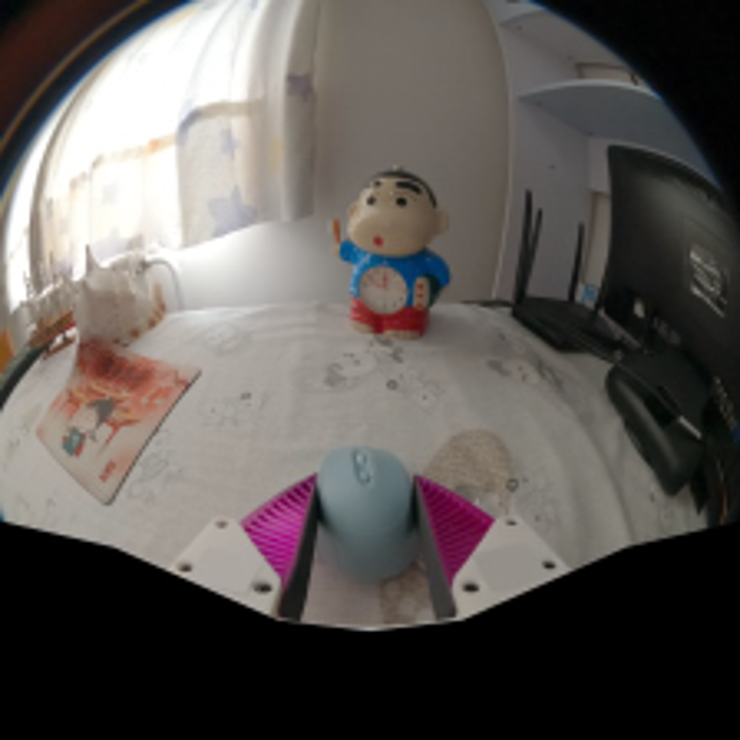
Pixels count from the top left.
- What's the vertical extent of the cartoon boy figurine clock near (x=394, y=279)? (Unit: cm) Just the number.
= 19.9
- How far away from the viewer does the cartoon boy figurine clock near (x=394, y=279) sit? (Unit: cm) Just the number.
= 33.6
